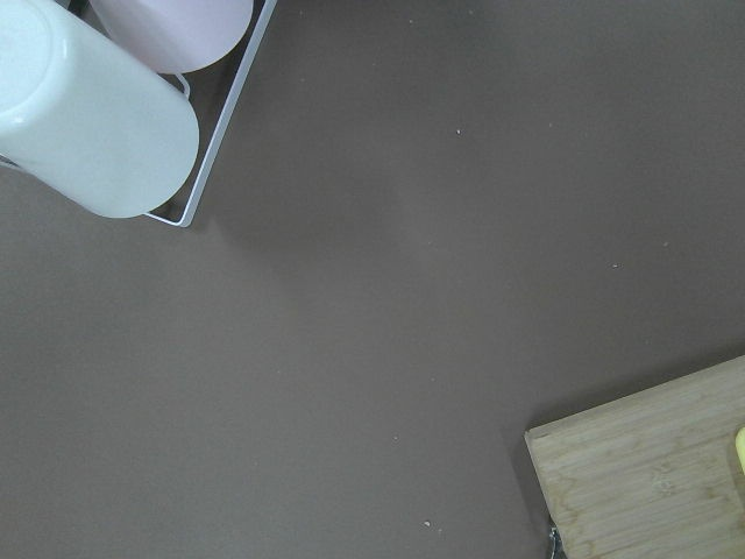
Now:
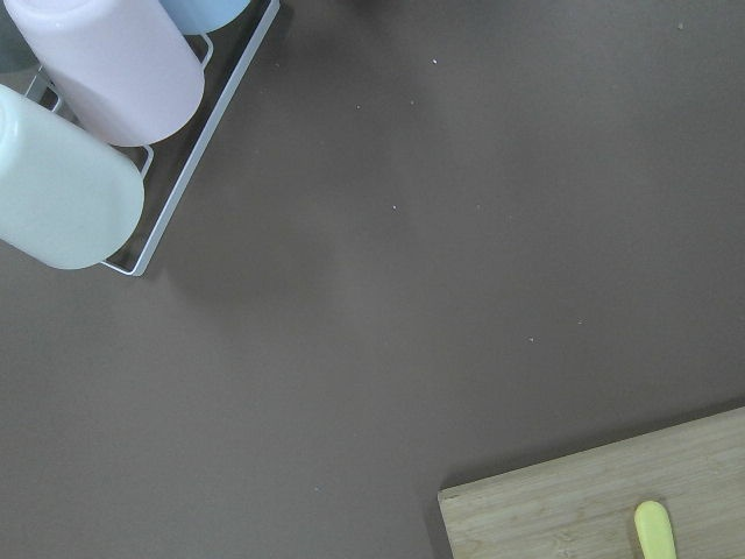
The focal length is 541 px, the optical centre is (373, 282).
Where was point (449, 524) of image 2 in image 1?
[541, 464]
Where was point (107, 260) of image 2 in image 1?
[152, 212]
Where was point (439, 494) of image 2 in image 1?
[526, 434]
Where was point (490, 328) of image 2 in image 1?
[571, 257]
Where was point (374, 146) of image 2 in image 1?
[432, 64]
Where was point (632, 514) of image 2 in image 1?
[732, 439]
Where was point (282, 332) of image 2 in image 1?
[347, 276]
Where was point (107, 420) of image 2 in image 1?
[169, 382]
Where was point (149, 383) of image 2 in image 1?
[209, 340]
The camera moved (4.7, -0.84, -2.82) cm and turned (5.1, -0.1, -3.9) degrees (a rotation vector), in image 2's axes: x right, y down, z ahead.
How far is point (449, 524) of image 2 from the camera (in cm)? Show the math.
Same point in image 1: (541, 464)
Lens distortion: small
Corrected for the turn = (541, 464) rotated by (-5.1, 0.1, 3.9) degrees = (533, 531)
Disparity in x = 533 - 449 = 84 px
Pixels from centre = 533 - 373 = 160 px
Depth = (focal length * move right - pixels from centre * move ahead) / disparity = (541 * 4.7 - 160 * (-2.82)) / 84 = (2542.7 - (-451.2)) / 84 = 2993.9 / 84 = 35.6 cm
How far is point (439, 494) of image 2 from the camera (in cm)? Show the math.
Same point in image 1: (526, 434)
Lens distortion: small
Corrected for the turn = (526, 434) rotated by (-5.1, 0.1, 3.9) degrees = (519, 498)
Disparity in x = 519 - 439 = 80 px
Pixels from centre = 519 - 373 = 146 px
Depth = (focal length * move right - pixels from centre * move ahead) / disparity = (541 * 4.7 - 146 * (-2.82)) / 80 = (2542.7 - (-411.72)) / 80 = 2954.42 / 80 = 36.9 cm
